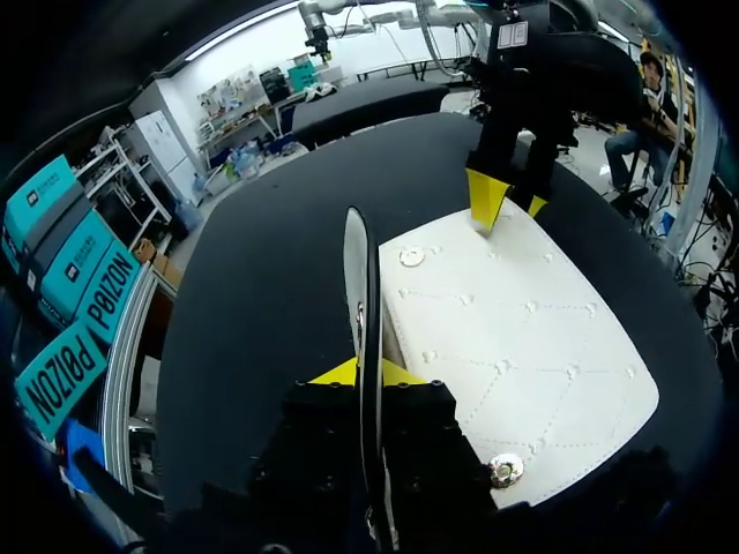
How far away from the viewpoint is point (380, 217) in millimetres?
312

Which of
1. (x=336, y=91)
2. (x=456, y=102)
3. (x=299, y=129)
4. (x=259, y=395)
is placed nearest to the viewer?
(x=259, y=395)

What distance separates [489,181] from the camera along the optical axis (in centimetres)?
15.0

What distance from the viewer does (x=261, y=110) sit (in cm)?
310.6

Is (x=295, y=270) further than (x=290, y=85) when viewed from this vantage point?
No

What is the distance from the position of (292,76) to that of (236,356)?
440.1 centimetres

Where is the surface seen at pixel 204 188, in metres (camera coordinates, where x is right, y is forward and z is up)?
(-2.645, 3.121, 1.400)

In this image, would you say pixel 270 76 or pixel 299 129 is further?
pixel 270 76

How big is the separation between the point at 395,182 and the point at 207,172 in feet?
14.649

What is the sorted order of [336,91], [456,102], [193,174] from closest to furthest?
1. [336,91]
2. [456,102]
3. [193,174]

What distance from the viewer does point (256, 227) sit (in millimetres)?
401

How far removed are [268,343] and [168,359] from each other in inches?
8.50

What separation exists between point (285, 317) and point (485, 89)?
0.276 m

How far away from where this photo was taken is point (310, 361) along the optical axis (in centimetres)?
21.2

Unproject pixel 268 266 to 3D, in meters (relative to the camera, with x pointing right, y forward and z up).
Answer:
(-0.139, 0.319, 0.013)

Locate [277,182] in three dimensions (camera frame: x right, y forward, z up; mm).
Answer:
(-211, 510, 214)

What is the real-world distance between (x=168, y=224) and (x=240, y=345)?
3563 millimetres

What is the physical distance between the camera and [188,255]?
2258 millimetres

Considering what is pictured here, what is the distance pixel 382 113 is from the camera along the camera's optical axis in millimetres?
832

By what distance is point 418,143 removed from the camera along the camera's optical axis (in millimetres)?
436

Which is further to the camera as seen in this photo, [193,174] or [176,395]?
[193,174]

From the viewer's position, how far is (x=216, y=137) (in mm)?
3143

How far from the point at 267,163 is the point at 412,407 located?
389.5 centimetres
